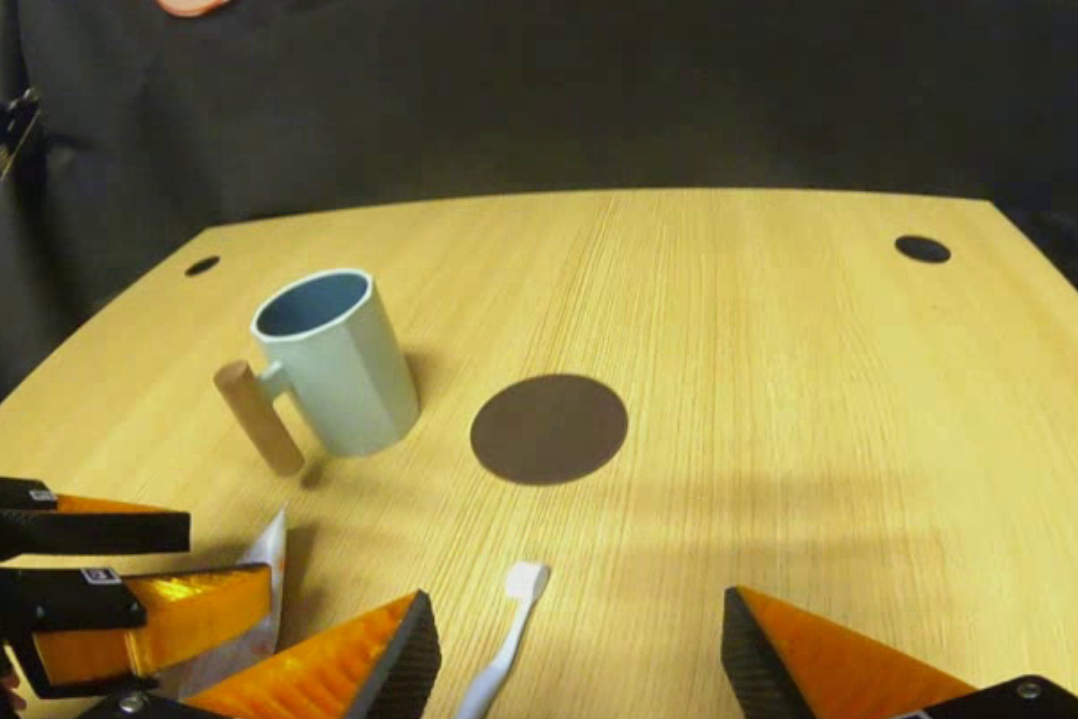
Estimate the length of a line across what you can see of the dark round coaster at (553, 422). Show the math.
Real size ≈ 7.6 cm
Opposite edges: (471, 429), (624, 429)
Apparent size = 624 - 471 = 153 px
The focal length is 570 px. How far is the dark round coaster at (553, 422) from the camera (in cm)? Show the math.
Distance from the camera = focal length × real size / apparent size = 570 × 7.6 / 153 = 28.3 cm
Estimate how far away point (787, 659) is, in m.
0.100
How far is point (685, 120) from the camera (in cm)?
50.5
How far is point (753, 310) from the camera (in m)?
0.351
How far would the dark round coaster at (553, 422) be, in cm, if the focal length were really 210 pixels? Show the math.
Distance from the camera = focal length × real size / apparent size = 210 × 7.6 / 153 = 10.4 cm
